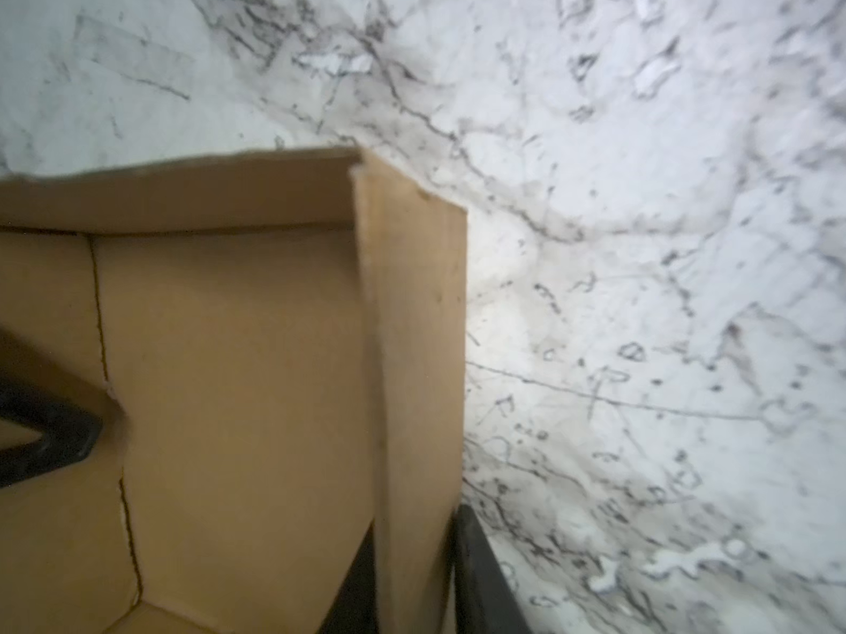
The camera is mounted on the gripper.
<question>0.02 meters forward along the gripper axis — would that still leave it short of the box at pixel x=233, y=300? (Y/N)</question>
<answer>Y</answer>
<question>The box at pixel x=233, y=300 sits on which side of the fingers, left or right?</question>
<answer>That's left.</answer>
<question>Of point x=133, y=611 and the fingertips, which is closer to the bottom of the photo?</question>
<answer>Point x=133, y=611 is nearer the bottom of the photo than the fingertips.</answer>
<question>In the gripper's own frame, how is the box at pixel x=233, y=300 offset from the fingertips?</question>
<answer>You'd move 0.056 meters left, 0.044 meters up and 0.036 meters forward.</answer>
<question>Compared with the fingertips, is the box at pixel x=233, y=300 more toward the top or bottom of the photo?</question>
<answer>The box at pixel x=233, y=300 is nearer the top of the photo than the fingertips.</answer>
